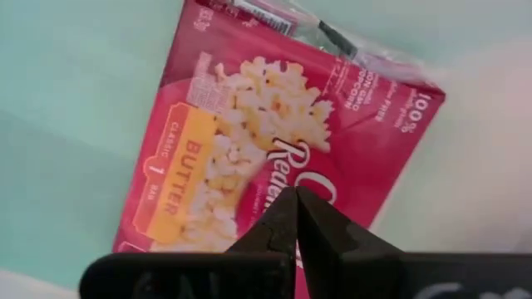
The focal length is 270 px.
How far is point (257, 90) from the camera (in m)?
0.111
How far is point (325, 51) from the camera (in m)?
0.111
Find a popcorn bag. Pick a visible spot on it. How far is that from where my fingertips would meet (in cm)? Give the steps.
Where the fingertips would meet: pixel (293, 197), depth ≈ 10.9 cm
Popcorn bag: pixel (274, 119), depth ≈ 11.3 cm
Forward = object depth - fingertip depth = 11.3 - 10.9 = 0.4 cm
Right of the fingertips ≈ -0.7 cm
Down from the fingertips ≈ -3.2 cm
Distance = √(forward² + right² + down²) = √(0.4² + (-0.7)² + (-3.2)²) = 3.3 cm
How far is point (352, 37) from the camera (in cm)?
11.5
